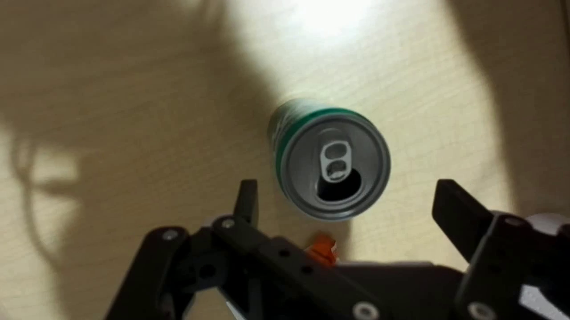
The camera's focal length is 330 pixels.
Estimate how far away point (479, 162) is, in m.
0.28
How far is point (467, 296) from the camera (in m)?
0.07
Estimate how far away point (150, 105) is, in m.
0.24
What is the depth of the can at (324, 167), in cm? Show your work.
Physical size ≈ 5.5 cm
Endpoints: (312, 216), (339, 108)
Apparent size = √((339 − 312)² + (216 − 108)²) = 111 px
Depth = focal length × physical size / apparent size = 330 × 5.5 / 111 = 16.4 cm
